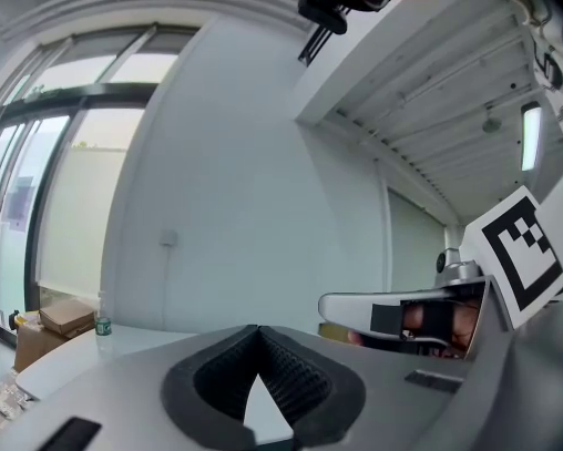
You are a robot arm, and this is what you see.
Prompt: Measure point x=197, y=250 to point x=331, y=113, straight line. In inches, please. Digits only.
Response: 67.0

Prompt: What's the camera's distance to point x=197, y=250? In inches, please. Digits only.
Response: 33.4

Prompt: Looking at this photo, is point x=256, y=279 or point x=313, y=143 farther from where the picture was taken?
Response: point x=313, y=143

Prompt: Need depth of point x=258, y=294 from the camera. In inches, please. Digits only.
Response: 37.8

